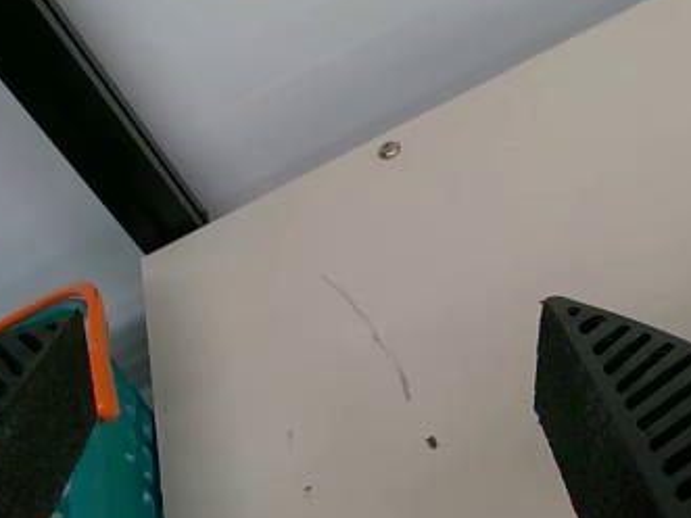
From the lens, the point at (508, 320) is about 36.5 centimeters away.
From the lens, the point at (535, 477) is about 30.8 centimeters away.
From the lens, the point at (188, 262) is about 48.7 centimeters away.
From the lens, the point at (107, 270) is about 57.5 centimeters away.
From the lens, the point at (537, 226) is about 39.7 centimeters away.
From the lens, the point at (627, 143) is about 41.2 centimeters away.
